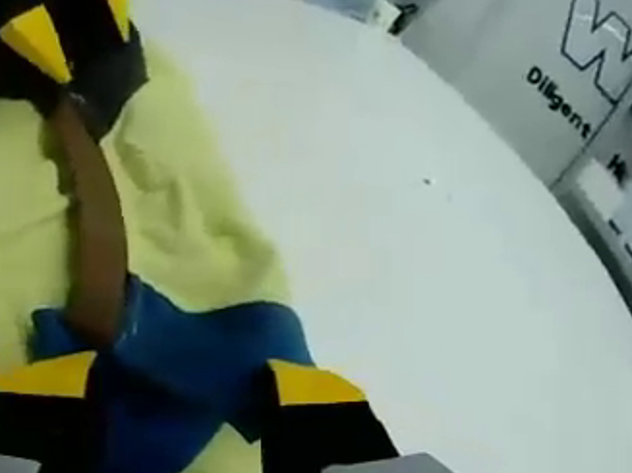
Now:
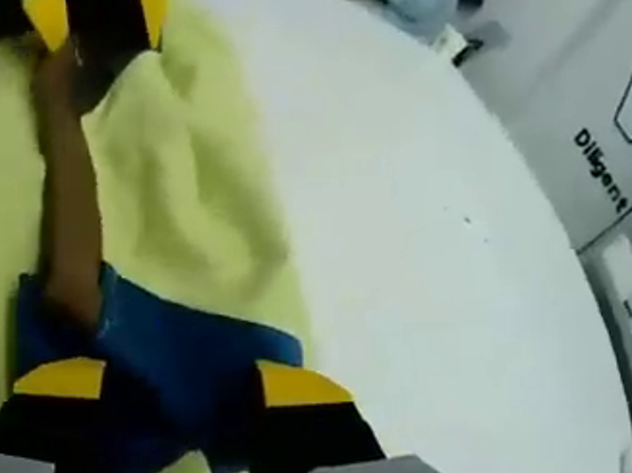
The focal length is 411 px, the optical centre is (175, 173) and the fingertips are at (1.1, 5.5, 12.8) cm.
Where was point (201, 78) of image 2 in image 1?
[153, 93]
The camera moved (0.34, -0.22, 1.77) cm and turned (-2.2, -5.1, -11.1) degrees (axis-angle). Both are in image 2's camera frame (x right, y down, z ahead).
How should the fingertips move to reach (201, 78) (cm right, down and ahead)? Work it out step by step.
Match in image 1: (153, 93)
Lens distortion: small
With the camera's turn undone = (153, 93) rotated by (2.2, 5.1, 11.1) degrees = (207, 77)
Parallax in x = 207 - 201 = 6 px, too small to triangulate
Depth ≈ 23.9 cm
Right of the camera ≈ 1.6 cm
Down from the camera ≈ -5.7 cm
Offset = (right, down, depth) - fingertips = (1.6, -5.7, 23.9) - (1.1, 5.5, 12.8) = (0.5, -11.2, 11.1) cm
Is that point where the fingertips would close? no
